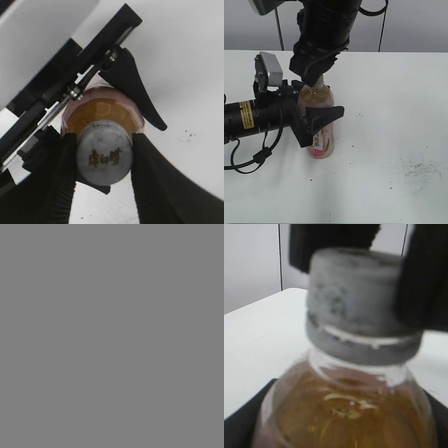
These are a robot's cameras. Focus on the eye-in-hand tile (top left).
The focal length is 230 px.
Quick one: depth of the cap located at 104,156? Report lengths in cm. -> Roughly 11 cm.
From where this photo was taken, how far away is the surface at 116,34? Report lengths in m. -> Roughly 0.16 m.
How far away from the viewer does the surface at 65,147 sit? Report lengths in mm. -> Roughly 100 mm.
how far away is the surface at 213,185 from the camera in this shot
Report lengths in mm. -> Roughly 355 mm.
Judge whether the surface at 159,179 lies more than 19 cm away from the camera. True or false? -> False.
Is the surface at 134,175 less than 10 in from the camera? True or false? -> True.
